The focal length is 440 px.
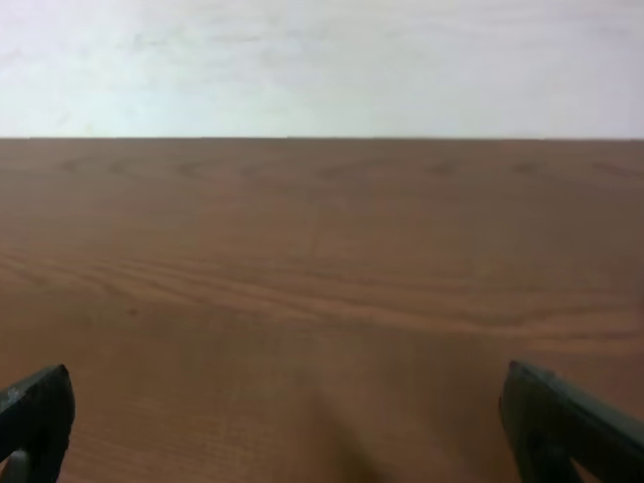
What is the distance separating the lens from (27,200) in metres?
0.534

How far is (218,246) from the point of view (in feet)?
1.392

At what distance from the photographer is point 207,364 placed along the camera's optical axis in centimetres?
30.6

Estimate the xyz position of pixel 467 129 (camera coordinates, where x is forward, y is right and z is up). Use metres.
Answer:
(0.584, 0.188, 0.146)

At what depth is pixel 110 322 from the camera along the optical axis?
34.5 centimetres

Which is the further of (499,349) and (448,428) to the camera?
(499,349)

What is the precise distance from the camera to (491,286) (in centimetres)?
35.8

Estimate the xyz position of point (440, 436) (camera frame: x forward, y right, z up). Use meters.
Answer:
(0.257, 0.068, -0.113)

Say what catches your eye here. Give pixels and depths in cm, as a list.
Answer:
- plain white wall (287,67): 58.1 cm

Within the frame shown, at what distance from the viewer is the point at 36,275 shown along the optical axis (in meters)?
0.401

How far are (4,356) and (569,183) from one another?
0.556 metres

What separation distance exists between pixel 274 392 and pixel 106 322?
0.161 m

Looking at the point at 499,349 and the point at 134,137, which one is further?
the point at 134,137

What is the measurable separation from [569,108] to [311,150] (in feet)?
1.035

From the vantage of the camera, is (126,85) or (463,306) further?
(126,85)

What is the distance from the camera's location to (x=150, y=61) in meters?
0.614

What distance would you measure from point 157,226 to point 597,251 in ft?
1.375

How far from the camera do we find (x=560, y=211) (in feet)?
1.444
